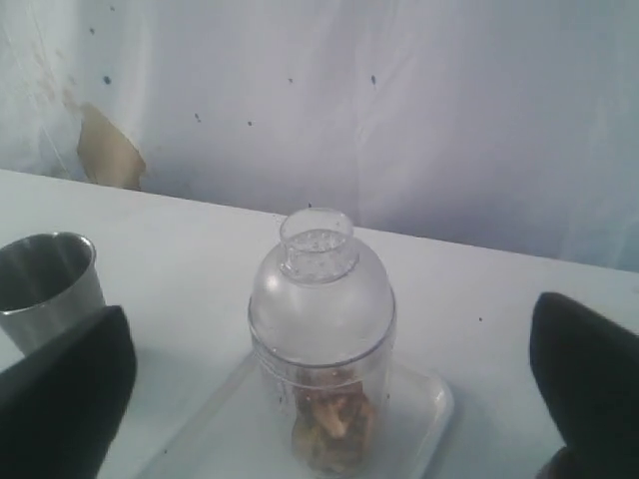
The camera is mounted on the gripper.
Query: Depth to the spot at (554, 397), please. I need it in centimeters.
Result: approx. 10.3 cm
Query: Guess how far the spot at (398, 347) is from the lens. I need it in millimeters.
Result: approx. 459 mm
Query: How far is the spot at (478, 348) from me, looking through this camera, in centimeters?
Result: approx. 45.4 cm
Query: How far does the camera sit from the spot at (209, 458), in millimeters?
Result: approx. 383 mm
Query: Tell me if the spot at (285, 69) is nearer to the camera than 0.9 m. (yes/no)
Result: yes
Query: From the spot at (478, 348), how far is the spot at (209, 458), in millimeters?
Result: approx. 251 mm
